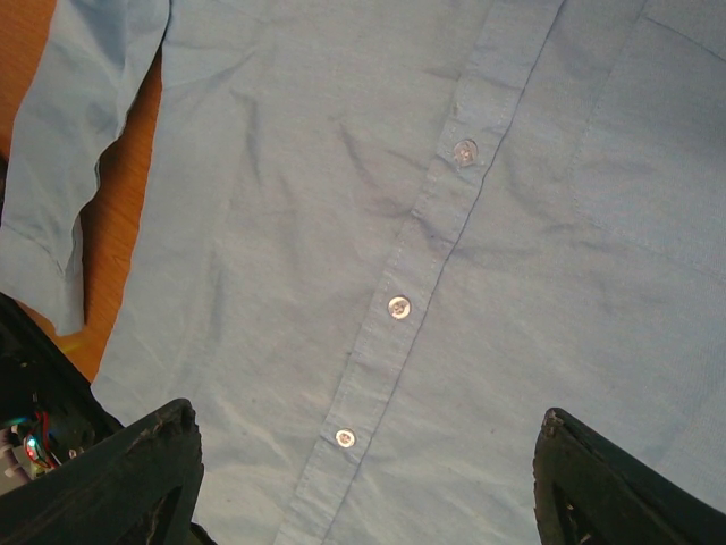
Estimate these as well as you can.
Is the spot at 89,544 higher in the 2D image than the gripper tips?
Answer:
no
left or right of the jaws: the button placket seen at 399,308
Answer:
right
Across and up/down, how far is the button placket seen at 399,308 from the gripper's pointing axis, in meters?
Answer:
0.016 right; 0.054 down
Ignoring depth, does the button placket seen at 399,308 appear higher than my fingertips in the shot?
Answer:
yes
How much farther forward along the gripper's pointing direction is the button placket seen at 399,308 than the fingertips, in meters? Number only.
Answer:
0.130
